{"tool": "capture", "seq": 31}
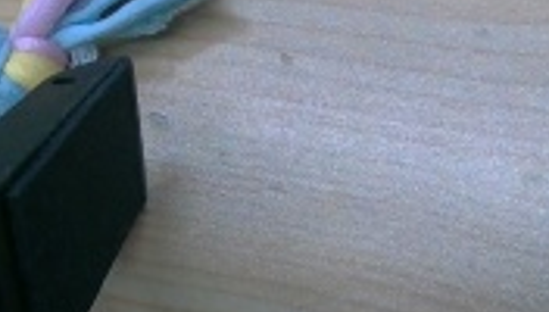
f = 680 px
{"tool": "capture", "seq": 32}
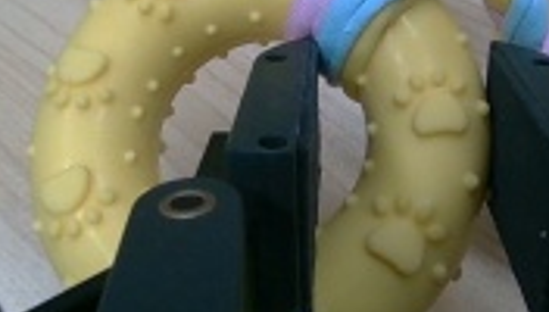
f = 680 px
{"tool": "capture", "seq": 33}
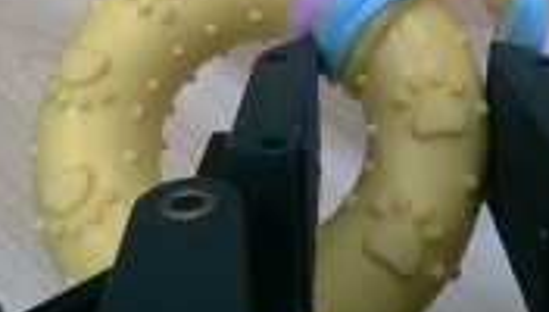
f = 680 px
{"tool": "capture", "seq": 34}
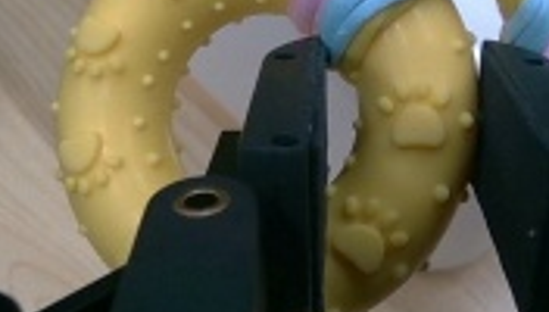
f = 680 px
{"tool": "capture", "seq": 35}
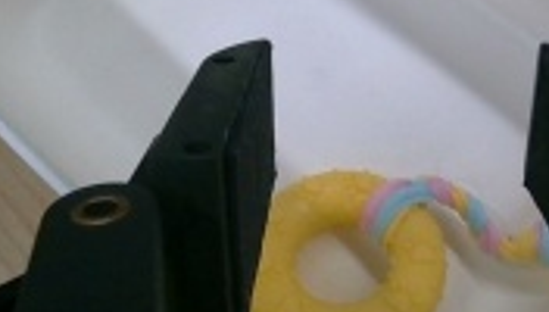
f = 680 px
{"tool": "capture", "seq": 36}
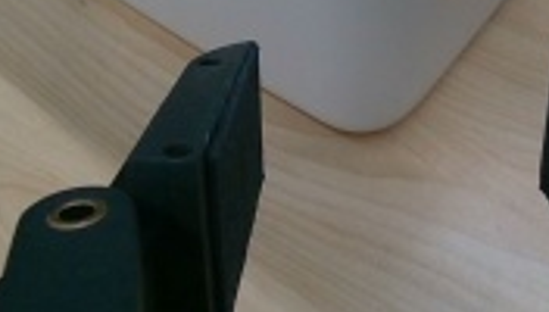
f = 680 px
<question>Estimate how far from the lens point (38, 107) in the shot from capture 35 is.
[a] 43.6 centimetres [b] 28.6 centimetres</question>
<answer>b</answer>
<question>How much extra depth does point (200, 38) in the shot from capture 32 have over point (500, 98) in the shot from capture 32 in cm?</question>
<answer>2.1 centimetres</answer>
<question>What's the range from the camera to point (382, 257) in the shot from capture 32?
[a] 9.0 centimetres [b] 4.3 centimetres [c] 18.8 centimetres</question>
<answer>a</answer>
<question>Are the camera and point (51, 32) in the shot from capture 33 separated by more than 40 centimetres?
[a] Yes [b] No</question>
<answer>b</answer>
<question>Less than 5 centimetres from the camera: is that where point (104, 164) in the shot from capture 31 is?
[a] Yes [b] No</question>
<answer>b</answer>
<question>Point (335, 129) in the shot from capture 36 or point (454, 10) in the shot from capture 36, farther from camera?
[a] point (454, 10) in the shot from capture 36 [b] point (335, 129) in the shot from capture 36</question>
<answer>b</answer>
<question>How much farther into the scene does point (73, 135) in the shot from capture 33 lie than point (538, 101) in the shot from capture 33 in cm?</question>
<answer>2.4 centimetres</answer>
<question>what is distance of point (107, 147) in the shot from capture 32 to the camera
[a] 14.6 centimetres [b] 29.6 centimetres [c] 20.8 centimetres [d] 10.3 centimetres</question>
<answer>d</answer>
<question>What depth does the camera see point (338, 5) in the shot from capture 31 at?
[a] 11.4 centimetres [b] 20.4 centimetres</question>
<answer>a</answer>
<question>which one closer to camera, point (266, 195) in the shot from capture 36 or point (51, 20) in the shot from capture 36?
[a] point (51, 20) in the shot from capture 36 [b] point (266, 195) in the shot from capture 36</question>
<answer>b</answer>
